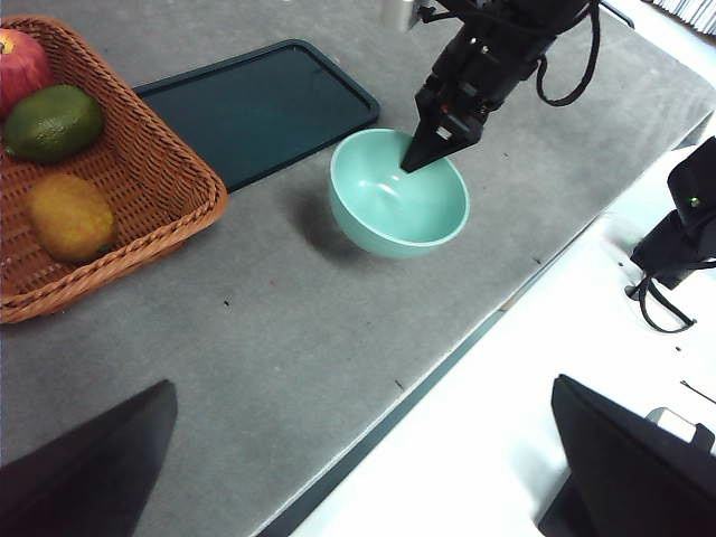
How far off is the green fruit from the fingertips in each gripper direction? Left by 10.1 inches, then up by 1.5 inches, then forward by 12.8 inches
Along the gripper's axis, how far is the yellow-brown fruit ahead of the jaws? 10.1 inches
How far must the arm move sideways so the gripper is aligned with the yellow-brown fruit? Left by 8.5 inches
